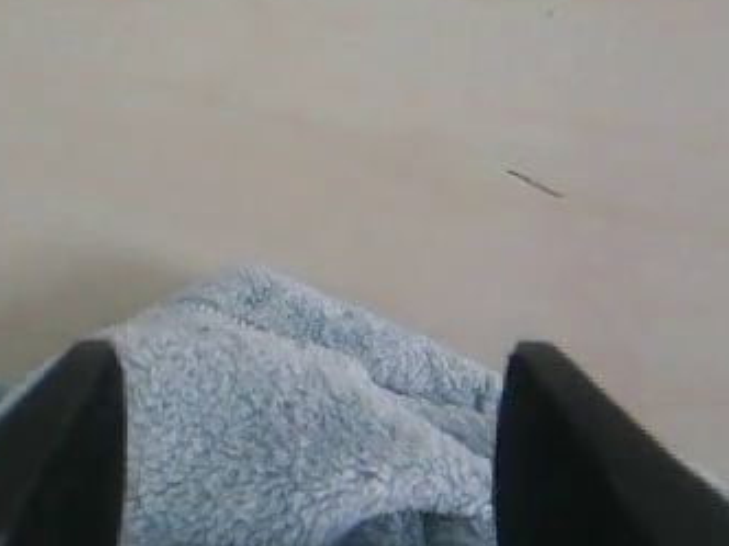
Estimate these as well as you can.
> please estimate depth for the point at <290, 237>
12.7 in
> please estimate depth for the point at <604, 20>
13.4 in
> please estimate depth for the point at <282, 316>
12.3 in
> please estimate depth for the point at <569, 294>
12.3 in
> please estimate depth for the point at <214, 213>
12.9 in
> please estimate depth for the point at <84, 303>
12.6 in
